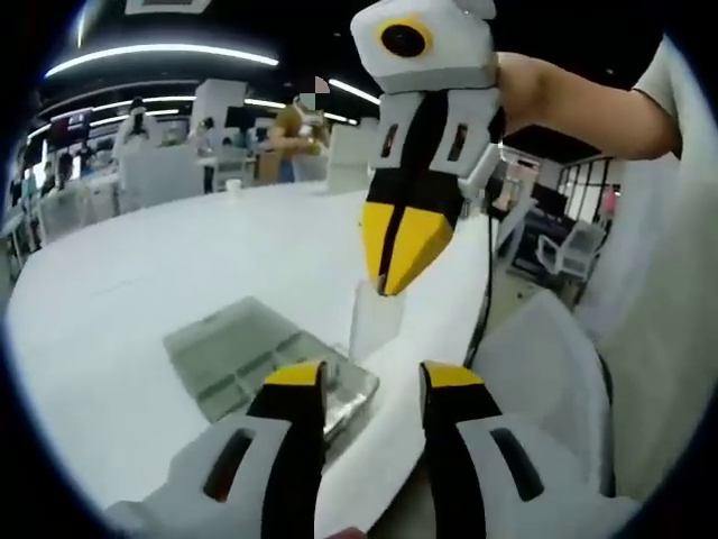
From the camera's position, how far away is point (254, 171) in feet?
12.22

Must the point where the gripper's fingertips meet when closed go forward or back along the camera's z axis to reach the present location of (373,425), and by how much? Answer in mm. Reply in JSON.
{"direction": "forward", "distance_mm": 97}

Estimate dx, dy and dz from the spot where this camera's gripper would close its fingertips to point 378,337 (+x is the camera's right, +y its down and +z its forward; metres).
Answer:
(0.008, -0.005, 0.013)

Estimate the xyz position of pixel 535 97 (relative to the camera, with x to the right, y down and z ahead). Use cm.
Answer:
(11.9, -11.8, 10.8)

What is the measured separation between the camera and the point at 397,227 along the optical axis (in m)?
0.13

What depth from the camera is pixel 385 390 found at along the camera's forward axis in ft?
0.89

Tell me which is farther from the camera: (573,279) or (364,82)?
(364,82)

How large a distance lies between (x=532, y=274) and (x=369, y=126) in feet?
15.14

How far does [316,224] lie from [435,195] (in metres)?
0.69

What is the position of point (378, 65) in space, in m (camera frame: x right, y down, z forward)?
(0.005, -0.116, 0.106)

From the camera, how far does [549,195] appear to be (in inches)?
98.23

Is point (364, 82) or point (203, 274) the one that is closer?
point (203, 274)

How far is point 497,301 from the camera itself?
6.725 ft

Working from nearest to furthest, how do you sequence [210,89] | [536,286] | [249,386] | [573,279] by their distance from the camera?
[249,386]
[573,279]
[536,286]
[210,89]

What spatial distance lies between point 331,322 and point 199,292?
0.827ft

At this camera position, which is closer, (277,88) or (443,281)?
(443,281)

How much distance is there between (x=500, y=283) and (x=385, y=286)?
2.74 m

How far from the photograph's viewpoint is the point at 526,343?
0.807ft

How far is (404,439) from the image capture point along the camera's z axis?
0.21m

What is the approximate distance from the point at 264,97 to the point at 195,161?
163.11 inches

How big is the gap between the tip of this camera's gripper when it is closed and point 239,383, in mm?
165

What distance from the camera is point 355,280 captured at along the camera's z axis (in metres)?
0.49

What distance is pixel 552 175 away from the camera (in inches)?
181.42

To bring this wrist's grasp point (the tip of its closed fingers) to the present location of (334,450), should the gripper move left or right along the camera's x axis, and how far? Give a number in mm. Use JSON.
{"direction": "left", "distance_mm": 33}

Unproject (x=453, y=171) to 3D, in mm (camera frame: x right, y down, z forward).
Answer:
(42, -45, 108)

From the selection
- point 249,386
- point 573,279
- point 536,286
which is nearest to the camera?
point 249,386

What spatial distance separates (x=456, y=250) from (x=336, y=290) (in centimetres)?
49.1
